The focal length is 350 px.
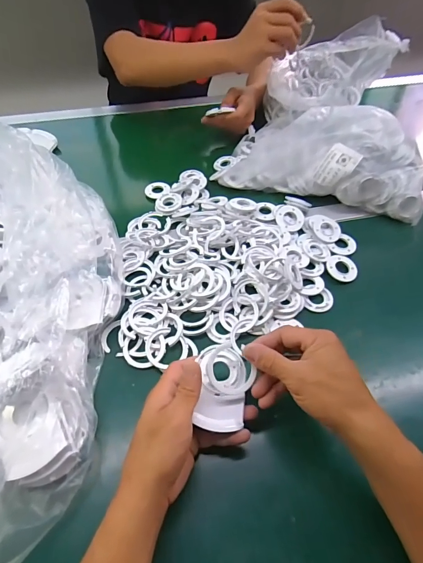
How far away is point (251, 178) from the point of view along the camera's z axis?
2.009ft

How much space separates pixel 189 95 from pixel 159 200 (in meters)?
0.549

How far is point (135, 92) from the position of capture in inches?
38.97

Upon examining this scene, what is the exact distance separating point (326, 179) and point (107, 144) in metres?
0.602

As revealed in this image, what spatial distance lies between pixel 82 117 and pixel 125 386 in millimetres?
718

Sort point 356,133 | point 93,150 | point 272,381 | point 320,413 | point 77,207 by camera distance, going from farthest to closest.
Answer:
1. point 93,150
2. point 356,133
3. point 77,207
4. point 272,381
5. point 320,413

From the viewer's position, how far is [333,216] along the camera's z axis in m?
0.604

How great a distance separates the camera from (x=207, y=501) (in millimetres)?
344

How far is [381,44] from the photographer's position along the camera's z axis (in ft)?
2.125

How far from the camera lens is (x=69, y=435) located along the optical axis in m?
0.344

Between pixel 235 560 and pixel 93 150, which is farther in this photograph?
pixel 93 150

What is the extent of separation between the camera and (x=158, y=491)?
28.4 centimetres

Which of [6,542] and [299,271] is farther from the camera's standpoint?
[299,271]

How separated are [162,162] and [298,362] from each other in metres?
0.799

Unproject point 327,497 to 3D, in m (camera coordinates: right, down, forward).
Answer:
(0.115, 0.214, 0.346)

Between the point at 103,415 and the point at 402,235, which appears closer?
the point at 103,415

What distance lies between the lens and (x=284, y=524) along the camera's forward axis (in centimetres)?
32.9

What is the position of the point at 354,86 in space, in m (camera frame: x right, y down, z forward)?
(0.279, -0.382, 0.683)

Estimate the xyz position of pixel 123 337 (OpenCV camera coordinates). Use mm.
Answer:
(-107, 69, 427)

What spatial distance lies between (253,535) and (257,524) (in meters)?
0.010

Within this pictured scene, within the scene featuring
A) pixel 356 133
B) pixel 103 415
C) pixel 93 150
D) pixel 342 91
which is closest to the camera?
pixel 103 415

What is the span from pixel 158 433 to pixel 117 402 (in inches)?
4.64

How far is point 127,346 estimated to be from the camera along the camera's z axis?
42.4 cm
